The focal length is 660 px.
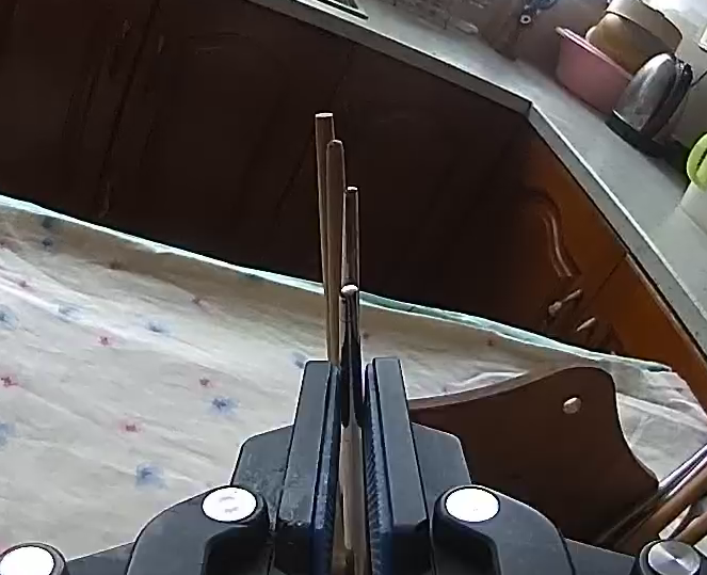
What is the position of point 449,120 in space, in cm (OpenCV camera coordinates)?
(18.2, -31.4, 120.7)

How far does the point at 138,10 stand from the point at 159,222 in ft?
1.455

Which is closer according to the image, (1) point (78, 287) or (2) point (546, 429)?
(2) point (546, 429)

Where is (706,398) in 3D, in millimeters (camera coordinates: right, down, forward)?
(398, 135, 664)

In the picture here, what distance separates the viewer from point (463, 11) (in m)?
1.462

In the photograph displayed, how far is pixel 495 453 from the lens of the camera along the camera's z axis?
8.39 inches

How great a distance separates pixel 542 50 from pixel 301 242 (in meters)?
0.820

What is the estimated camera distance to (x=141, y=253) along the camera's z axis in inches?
16.81

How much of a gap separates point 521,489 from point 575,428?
29 mm

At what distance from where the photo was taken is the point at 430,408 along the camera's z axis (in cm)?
20.4

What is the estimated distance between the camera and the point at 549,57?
5.238 feet

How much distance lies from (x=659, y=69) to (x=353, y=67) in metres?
0.697

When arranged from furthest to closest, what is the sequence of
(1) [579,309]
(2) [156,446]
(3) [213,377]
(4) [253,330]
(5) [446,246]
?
(5) [446,246]
(1) [579,309]
(4) [253,330]
(3) [213,377]
(2) [156,446]

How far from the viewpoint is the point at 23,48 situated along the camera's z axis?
1033 millimetres

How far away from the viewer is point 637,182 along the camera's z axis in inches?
41.93

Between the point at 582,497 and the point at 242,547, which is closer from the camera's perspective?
the point at 242,547

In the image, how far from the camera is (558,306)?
3.209ft

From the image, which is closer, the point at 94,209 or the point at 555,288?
the point at 555,288

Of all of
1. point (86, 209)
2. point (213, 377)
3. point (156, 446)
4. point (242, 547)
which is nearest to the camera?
point (242, 547)

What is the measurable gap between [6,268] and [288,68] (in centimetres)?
84.6

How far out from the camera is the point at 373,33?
1093 mm

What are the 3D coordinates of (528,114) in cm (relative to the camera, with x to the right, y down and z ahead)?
(33.5, -32.4, 119.5)

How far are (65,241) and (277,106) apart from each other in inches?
32.23
